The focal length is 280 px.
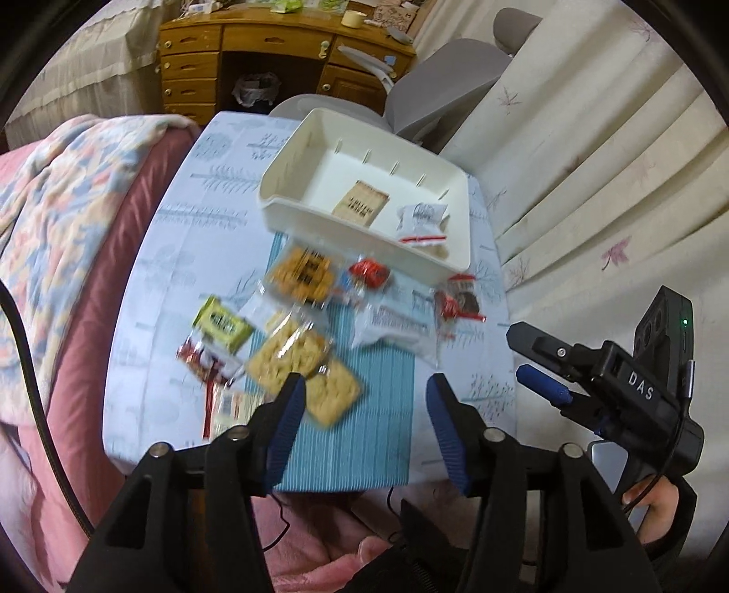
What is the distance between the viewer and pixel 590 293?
0.325 meters

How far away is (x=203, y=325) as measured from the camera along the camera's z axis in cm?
30.9

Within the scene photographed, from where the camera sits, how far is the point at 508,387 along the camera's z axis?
0.455 metres

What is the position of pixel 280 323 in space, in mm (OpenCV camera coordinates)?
(-100, 18, 336)

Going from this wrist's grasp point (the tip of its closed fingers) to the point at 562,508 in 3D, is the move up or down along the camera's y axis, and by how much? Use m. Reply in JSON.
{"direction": "down", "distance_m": 0.020}

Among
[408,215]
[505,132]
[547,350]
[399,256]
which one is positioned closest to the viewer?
[547,350]

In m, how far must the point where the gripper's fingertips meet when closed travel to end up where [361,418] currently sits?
0.248

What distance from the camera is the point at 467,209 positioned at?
0.439 m

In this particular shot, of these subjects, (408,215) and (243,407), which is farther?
(408,215)

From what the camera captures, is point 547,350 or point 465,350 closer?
point 547,350

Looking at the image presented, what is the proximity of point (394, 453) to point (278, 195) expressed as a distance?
425 millimetres

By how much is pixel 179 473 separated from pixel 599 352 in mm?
191

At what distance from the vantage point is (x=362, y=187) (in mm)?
467

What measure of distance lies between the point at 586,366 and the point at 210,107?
161.7cm

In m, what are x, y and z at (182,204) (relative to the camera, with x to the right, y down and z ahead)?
(-0.288, -0.168, 0.360)

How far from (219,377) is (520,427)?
50.2cm

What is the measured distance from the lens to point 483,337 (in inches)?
18.46

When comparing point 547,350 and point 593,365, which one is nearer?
point 593,365

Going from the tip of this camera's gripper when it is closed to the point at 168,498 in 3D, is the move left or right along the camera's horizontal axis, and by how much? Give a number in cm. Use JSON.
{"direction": "left", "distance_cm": 5.2}

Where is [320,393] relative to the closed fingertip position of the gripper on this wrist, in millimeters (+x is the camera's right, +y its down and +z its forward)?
(-50, 65, 188)

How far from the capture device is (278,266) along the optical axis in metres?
0.345

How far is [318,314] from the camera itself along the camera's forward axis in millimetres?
346

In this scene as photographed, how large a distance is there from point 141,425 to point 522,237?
700 mm

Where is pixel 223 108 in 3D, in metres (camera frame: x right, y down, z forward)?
(-0.732, -1.057, 1.061)

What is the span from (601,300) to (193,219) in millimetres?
625

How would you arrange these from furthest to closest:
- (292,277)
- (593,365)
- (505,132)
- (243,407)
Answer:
(505,132), (292,277), (243,407), (593,365)

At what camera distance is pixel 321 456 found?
0.319 m
